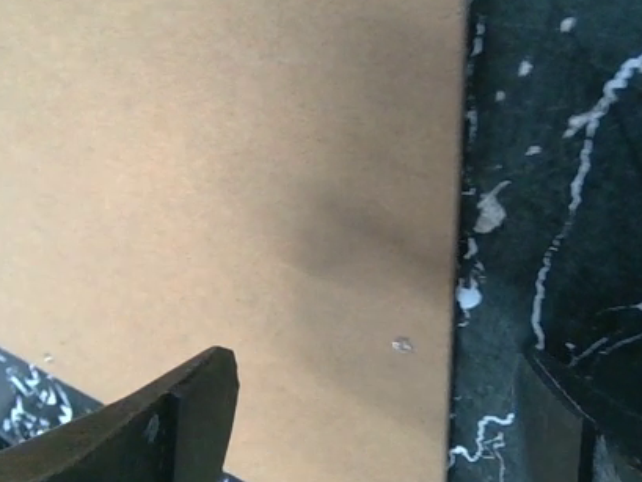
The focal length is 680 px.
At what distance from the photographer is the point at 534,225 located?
0.421 ft

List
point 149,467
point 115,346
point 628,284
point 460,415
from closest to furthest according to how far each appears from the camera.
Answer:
point 149,467 → point 628,284 → point 460,415 → point 115,346

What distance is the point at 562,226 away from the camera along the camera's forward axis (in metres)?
0.125

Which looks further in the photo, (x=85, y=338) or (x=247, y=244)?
(x=85, y=338)

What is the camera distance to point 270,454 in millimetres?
228

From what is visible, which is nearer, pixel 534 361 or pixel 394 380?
pixel 534 361

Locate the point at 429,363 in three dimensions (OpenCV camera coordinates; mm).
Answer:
(26, 30, 162)

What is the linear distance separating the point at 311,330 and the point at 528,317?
63 millimetres

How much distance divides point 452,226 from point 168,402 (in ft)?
0.212

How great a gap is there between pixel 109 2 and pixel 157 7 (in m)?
0.016

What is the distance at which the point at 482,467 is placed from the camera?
0.173 meters

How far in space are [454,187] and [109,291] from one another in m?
0.148

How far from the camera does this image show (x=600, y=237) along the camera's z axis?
12.1 cm

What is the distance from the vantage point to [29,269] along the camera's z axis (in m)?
0.270

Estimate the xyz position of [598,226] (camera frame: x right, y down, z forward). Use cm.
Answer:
(5.1, -0.3, 12.0)

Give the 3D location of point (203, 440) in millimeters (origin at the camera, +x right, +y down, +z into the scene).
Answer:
(-22, 37, 128)

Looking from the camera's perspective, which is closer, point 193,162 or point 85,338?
point 193,162

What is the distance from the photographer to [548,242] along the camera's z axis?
0.128m

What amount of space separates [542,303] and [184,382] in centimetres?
7.2

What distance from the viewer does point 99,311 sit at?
0.254 m

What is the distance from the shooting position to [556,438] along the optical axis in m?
0.106

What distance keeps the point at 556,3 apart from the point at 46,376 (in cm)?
29.4

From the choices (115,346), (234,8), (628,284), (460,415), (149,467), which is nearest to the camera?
(149,467)
